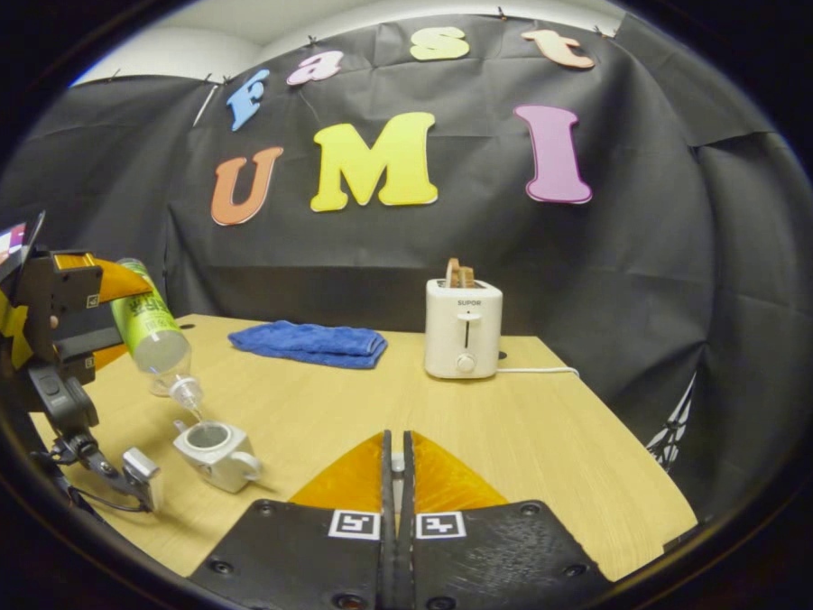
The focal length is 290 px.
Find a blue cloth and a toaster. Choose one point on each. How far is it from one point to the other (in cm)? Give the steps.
Blue cloth: at (346, 347), depth ≈ 55.4 cm
Toaster: at (461, 316), depth ≈ 43.9 cm
Offset across the image ≈ 21.6 cm
Depth offset = 55.4 − 43.9 = 11.5 cm
Total distance = √(offset across the image² + depth offset²) = √(21.6² + 11.5²) = 24.5 cm
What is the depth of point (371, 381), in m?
0.473
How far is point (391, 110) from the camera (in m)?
0.624
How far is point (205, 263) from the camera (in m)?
0.867
